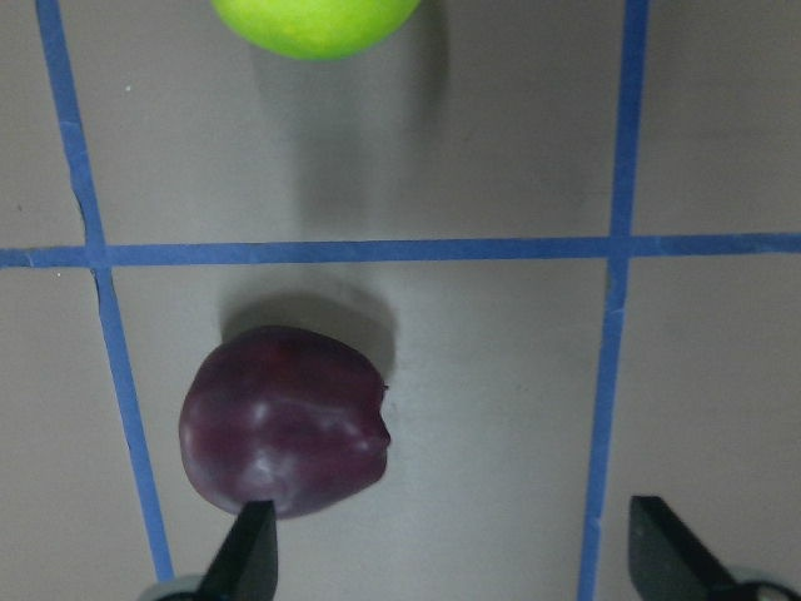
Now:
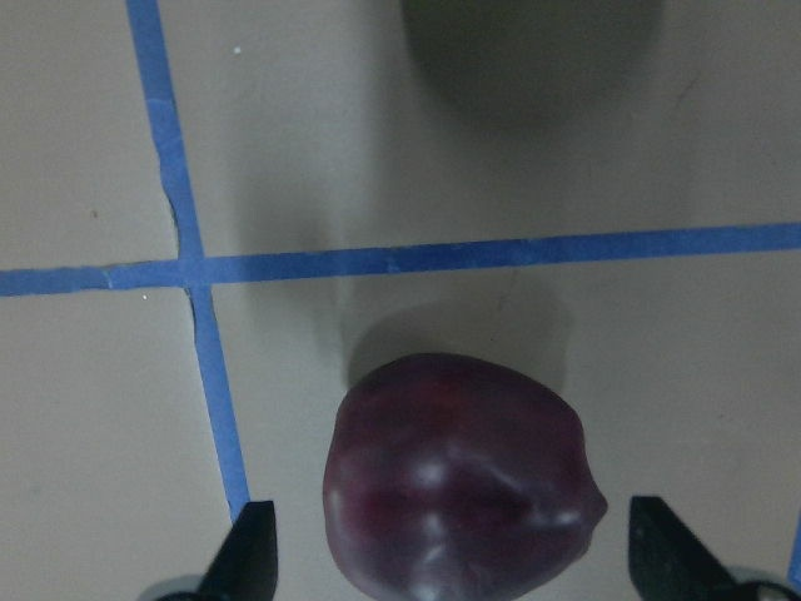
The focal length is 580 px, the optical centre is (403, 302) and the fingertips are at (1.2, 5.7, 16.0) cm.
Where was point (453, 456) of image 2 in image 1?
[273, 398]
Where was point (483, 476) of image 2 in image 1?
[296, 413]
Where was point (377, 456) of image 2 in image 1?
[218, 398]
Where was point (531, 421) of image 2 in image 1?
[340, 375]
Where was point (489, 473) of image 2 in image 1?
[301, 411]
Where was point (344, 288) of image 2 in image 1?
[216, 273]
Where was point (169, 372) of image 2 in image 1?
[79, 335]
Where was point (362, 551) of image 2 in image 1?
[204, 467]
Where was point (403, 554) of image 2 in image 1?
[234, 469]
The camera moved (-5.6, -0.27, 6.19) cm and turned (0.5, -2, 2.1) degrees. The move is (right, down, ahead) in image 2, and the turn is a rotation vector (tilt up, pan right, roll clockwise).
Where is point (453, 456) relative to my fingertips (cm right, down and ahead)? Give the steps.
Match in image 1: (273, 398)
Lens distortion: small
With the camera's turn undone = (273, 398) rotated by (-0.5, 2, -2.1) degrees = (298, 407)
Parallax in x = 298 - 453 = -155 px
Pixels from centre = 298 - 403 = -105 px
Depth = (focal length · move right - pixels from centre · move ahead) / parallax = (580 · (-5.6) - (-105) · 6.19) / (-155) = (-3248 - (-649.95)) / (-155) = -2598.05 / (-155) = 16.8 cm
Right of the camera = (x - centre x) · depth / focal length = (453 - 403) · 16.8 / 580 = 1.4 cm
Down from the camera = (y - centre y) · depth / focal length = (456 - 302) · 16.8 / 580 = 4.5 cm
Offset = (right, down, depth) - fingertips = (1.4, 4.5, 16.8) - (1.2, 5.7, 16.0) = (0.2, -1.2, 0.8) cm
Between the fingers? maybe
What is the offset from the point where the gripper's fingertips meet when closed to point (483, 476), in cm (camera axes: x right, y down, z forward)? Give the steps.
Match in image 1: (296, 413)
Lens distortion: small
With the camera's turn undone = (296, 413) rotated by (-0.5, 2, -2.1) degrees = (321, 421)
Parallax in x = 321 - 483 = -162 px
Pixels from centre = 321 - 403 = -82 px
Depth = (focal length · move right - pixels from centre · move ahead) / parallax = (580 · (-5.6) - (-82) · 6.19) / (-162) = (-3248 - (-507.58)) / (-162) = -2740.42 / (-162) = 16.9 cm
Right of the camera = (x - centre x) · depth / focal length = (483 - 403) · 16.9 / 580 = 2.3 cm
Down from the camera = (y - centre y) · depth / focal length = (476 - 302) · 16.9 / 580 = 5.1 cm
Offset = (right, down, depth) - fingertips = (2.3, 5.1, 16.9) - (1.2, 5.7, 16.0) = (1.1, -0.6, 0.9) cm
Between the fingers? maybe
